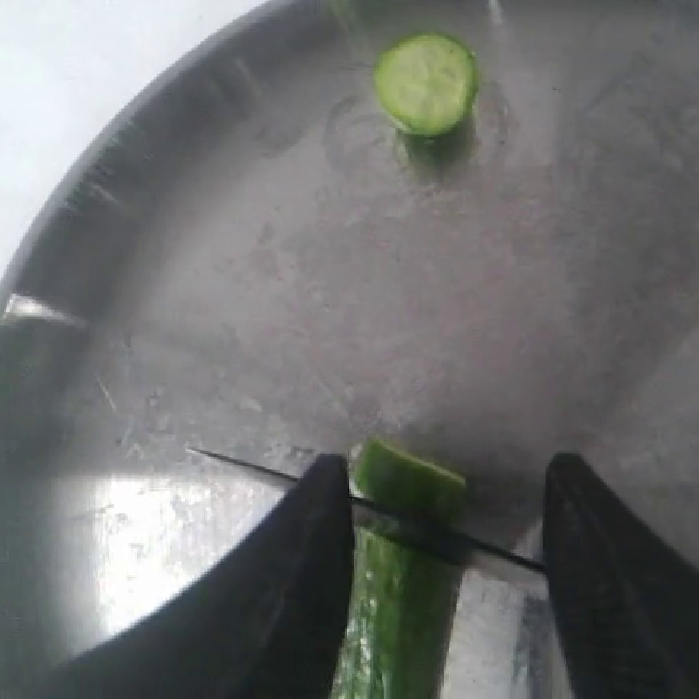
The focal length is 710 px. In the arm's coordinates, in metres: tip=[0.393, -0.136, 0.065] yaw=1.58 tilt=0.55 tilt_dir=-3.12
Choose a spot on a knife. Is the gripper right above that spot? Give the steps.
Knife: at (520, 578)
Where the gripper would land: (448, 504)
Gap right in the picture ≈ 0.016 m
Gap up in the picture ≈ -0.017 m
Picture right, in the arm's axes = (cos(yaw), sin(yaw)) = (cos(1.58), sin(1.58)) = (-0.009, 1.000)
Picture up, in the arm's axes = (-sin(yaw), cos(yaw)) = (-1.000, -0.009)
Move = gap right · picture right + gap up · picture up = 0.016 · (-0.009, 1.000) + (-0.017) · (-1.000, -0.009) = (0.017, 0.016) m
Target = tip + move = (0.393, -0.136) + (0.017, 0.016) = (0.410, -0.120) m
Length of the move = √(0.017² + 0.016²) = 0.023 m
Lined up (within 0.02 m)? 0.023 ≥ 0.02, so no
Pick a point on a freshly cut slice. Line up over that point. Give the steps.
Freshly cut slice: at (427, 79)
Where the gripper would land: (448, 504)
Gap right in the picture ≈ -0.004 m
Gap up in the picture ≈ 0.091 m
Picture right, in the arm's axes = (cos(yaw), sin(yaw)) = (cos(1.58), sin(1.58)) = (-0.009, 1.000)
Picture up, in the arm's axes = (-sin(yaw), cos(yaw)) = (-1.000, -0.009)
Move = gap right · picture right + gap up · picture up = -0.004 · (-0.009, 1.000) + 0.091 · (-1.000, -0.009) = (-0.091, -0.005) m
Target = tip + move = (0.393, -0.136) + (-0.091, -0.005) = (0.302, -0.141) m
Length of the move = √((-0.091)² + (-0.005)²) = 0.091 m
Lined up to begin with (within 0.02 m)? 0.091 ≥ 0.02, so no
